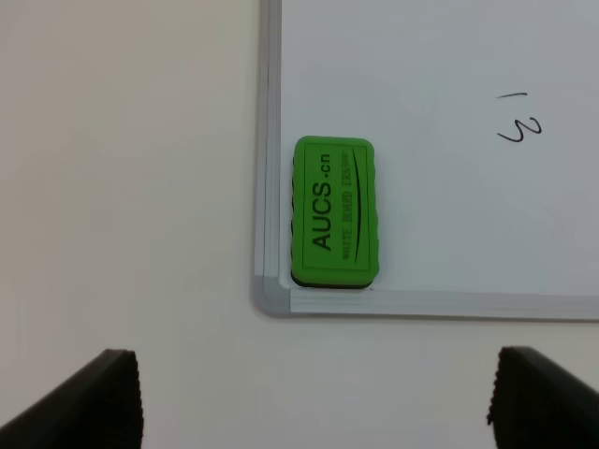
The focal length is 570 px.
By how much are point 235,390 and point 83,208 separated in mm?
162

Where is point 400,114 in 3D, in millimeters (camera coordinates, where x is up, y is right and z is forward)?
(84, 80, 447)

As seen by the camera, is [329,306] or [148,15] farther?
[148,15]

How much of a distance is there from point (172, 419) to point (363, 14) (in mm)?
352

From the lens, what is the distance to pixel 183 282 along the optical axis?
381mm

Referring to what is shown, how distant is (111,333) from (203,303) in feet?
0.195

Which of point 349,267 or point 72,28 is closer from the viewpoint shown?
point 349,267

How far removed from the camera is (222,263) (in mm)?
388

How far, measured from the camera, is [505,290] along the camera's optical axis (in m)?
0.399

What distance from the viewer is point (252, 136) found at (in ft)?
1.405

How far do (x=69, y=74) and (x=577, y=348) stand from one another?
0.415m

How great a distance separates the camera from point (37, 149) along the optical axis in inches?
16.10

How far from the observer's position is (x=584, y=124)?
46.0cm

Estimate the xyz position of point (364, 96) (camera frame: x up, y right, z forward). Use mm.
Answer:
(99, 52, 451)

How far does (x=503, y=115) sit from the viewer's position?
456 mm

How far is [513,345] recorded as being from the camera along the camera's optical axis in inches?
15.16

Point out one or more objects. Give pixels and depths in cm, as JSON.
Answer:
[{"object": "eraser", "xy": [334, 211], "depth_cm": 38.5}]
